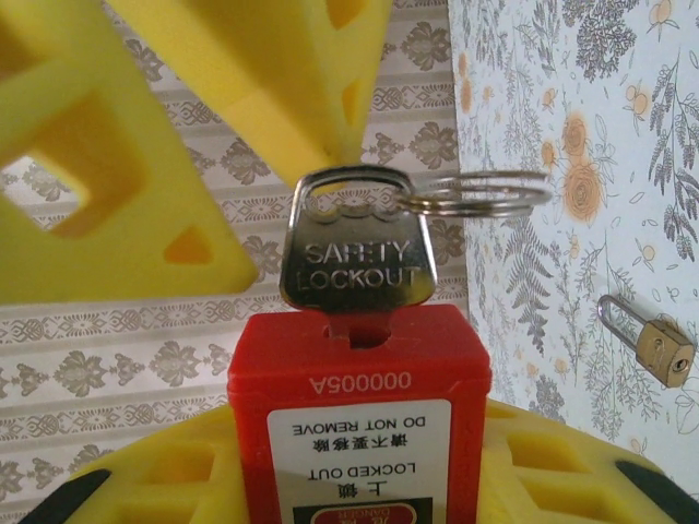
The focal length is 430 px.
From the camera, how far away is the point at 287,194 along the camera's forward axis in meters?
0.612

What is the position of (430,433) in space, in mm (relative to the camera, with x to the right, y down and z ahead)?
(12, 26, 64)

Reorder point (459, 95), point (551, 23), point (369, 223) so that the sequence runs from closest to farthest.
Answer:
point (369, 223)
point (551, 23)
point (459, 95)

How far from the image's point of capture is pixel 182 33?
66mm

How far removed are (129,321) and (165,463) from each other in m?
0.621

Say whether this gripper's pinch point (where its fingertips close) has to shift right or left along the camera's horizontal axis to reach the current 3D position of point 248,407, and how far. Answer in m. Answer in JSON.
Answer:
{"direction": "left", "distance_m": 0.017}

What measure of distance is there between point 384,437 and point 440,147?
603 millimetres

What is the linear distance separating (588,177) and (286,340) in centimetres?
31.0

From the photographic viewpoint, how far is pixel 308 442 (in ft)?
0.208

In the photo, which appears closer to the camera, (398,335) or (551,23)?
(398,335)

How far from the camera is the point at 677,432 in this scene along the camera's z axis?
0.247 metres

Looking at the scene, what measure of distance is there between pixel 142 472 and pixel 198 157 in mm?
596

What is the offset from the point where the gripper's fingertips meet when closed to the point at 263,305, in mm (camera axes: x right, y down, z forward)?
(-133, 28, 529)

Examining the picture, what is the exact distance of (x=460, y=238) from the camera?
2.080 feet

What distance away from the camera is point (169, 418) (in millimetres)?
629

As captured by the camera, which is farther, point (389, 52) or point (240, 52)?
point (389, 52)

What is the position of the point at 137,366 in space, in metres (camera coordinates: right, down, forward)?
(-0.317, 0.152, 0.620)

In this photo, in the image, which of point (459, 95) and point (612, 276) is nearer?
point (612, 276)

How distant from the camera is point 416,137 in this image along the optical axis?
0.618m

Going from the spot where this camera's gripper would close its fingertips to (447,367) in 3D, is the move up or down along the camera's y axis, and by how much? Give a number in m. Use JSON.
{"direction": "up", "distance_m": 0.019}

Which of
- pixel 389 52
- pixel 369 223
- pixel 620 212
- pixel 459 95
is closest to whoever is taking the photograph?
pixel 369 223

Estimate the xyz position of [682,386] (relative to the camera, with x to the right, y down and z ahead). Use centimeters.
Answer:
(18.9, 7.1, 24.2)

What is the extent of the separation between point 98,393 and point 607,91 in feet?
2.333

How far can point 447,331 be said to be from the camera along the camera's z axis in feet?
0.229

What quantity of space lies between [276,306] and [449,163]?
1.078 ft

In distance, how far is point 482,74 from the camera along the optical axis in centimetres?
47.9

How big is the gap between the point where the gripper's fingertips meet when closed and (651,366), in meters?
0.232
